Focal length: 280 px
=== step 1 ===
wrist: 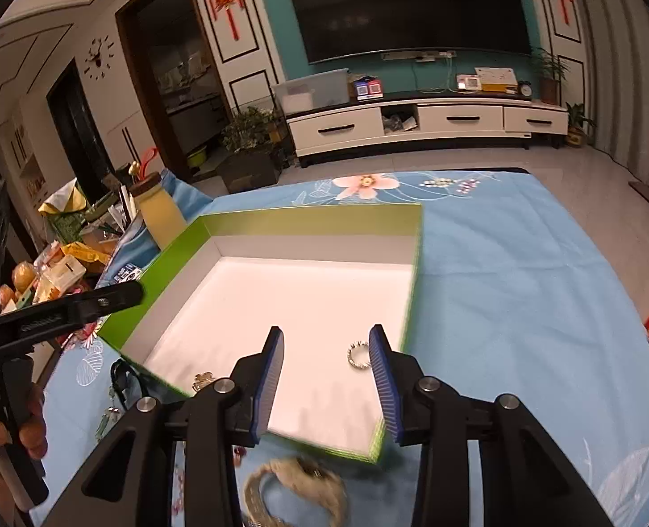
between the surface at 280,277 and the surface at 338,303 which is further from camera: The surface at 280,277.
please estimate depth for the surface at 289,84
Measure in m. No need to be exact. 1.47 metres.
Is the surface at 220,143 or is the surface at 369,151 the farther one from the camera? The surface at 220,143.
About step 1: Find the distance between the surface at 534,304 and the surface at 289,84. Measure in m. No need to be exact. 1.78 metres.
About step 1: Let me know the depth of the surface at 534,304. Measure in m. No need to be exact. 0.20 metres.
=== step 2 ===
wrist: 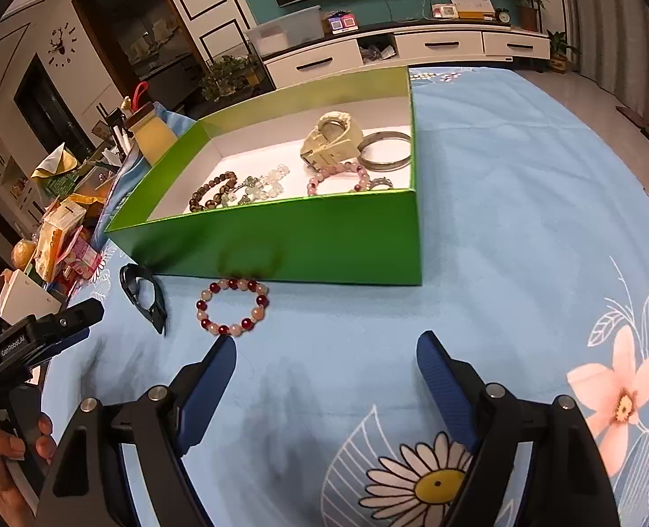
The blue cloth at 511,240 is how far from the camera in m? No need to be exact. 0.15 metres.
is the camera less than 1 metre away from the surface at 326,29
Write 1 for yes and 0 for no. 0
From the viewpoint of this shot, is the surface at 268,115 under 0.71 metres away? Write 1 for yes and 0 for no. 1
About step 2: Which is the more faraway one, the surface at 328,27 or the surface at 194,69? The surface at 194,69.
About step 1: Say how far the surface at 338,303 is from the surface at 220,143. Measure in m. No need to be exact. 3.80 metres.
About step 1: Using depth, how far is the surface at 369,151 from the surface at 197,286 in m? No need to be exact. 1.70 metres.
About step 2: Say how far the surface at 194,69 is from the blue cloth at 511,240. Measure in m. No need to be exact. 4.11 metres.
